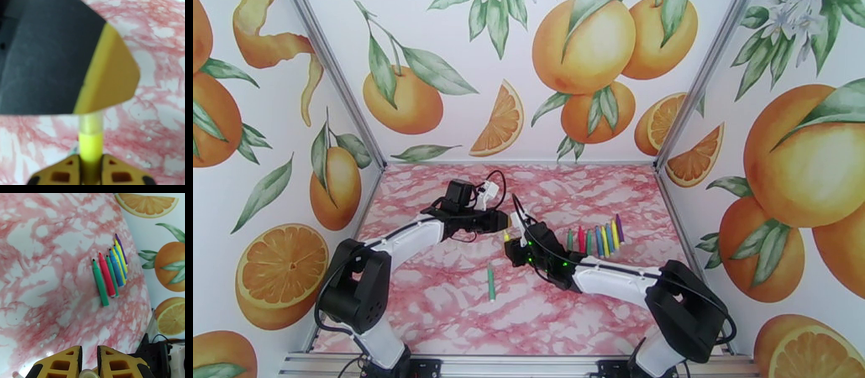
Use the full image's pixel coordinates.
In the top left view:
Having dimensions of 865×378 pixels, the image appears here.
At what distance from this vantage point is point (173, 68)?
0.217 metres

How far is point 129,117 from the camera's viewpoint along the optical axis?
207 mm

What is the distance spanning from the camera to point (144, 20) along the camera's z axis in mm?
288

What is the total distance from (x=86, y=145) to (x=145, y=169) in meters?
0.134

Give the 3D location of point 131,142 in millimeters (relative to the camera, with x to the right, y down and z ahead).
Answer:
(55, 70, 189)

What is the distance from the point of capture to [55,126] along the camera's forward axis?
0.240 meters

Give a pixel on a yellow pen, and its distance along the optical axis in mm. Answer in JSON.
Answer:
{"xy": [91, 147], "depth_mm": 81}

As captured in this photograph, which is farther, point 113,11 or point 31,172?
point 113,11

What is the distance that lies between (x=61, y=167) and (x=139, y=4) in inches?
15.86

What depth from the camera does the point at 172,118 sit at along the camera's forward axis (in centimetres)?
18.4

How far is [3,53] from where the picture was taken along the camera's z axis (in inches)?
1.92

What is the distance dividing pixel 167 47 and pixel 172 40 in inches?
0.95

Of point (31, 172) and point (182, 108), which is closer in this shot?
point (182, 108)

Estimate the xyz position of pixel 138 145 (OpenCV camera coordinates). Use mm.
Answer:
(64, 73, 184)

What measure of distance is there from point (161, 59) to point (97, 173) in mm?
221

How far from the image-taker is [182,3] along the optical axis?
0.281m

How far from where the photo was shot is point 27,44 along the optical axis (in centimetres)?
4.3

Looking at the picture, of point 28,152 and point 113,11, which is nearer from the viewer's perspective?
point 28,152
